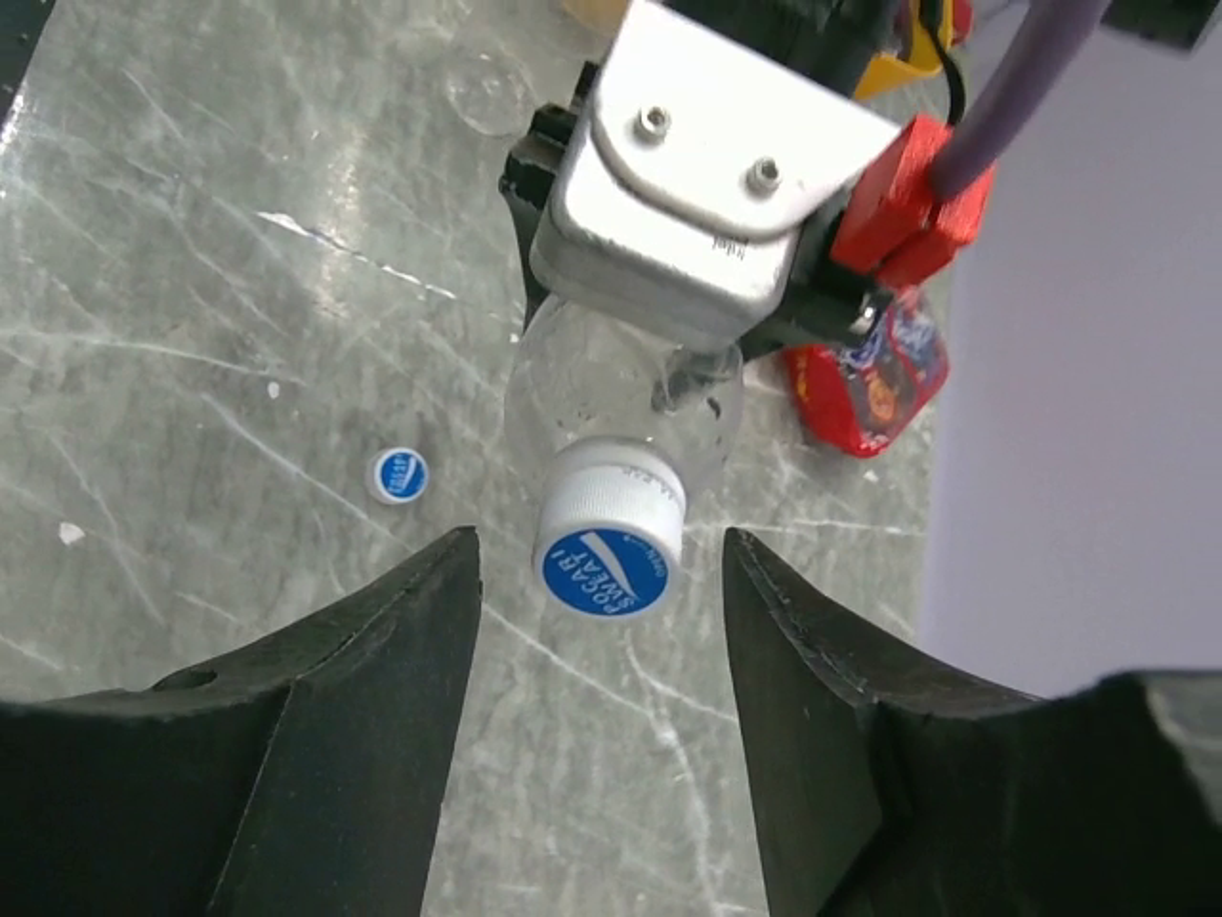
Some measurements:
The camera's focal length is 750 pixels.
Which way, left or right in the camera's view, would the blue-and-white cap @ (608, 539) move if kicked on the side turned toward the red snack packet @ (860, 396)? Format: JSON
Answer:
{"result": "left"}
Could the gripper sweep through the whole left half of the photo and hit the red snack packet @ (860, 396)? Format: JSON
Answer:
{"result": "no"}
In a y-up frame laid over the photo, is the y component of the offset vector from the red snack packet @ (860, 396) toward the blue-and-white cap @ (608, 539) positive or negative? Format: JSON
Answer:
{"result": "negative"}
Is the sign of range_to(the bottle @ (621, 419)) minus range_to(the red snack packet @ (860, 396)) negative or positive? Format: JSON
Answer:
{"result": "negative"}
